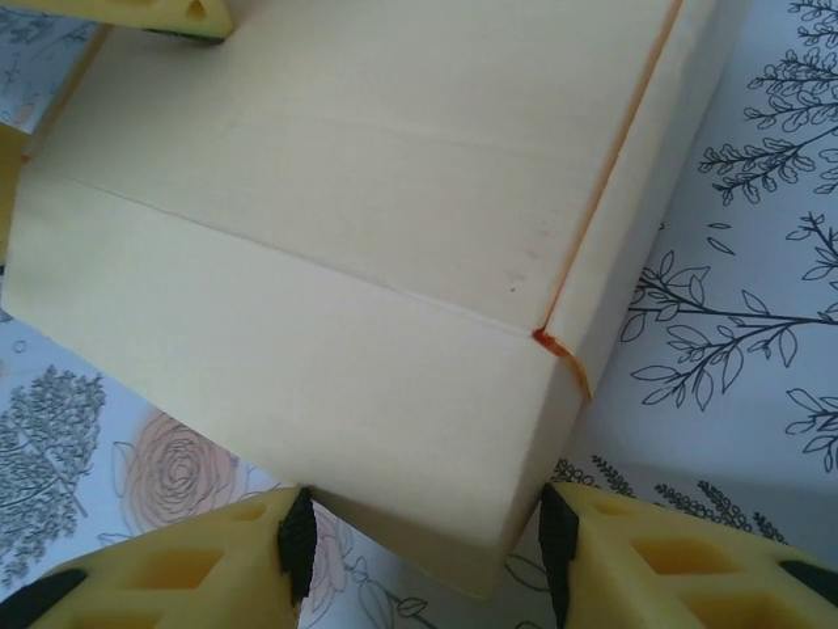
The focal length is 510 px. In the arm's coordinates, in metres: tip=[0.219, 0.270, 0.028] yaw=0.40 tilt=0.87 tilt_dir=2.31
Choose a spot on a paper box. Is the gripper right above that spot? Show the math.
Paper box: at (350, 232)
Going straight down, the gripper lands at: (429, 509)
Error right in the image: about -0.005 m
Error up in the image: about 0.047 m
Image right, in the arm's axes = (cos(yaw), sin(yaw)) = (cos(0.40), sin(0.40)) = (0.921, 0.389)
Image up, in the arm's axes = (-sin(yaw), cos(yaw)) = (-0.389, 0.921)
Move = error right * image right + error up * image up = -0.005 * (0.921, 0.389) + 0.047 * (-0.389, 0.921) = (-0.023, 0.041) m
New position = tip + move = (0.219, 0.270) + (-0.023, 0.041) = (0.196, 0.311) m
Distance to move = sqrt((-0.023)^2 + 0.041^2) = 0.047 m
Lined up (within 0.02 m)? 0.047 >= 0.02, so no
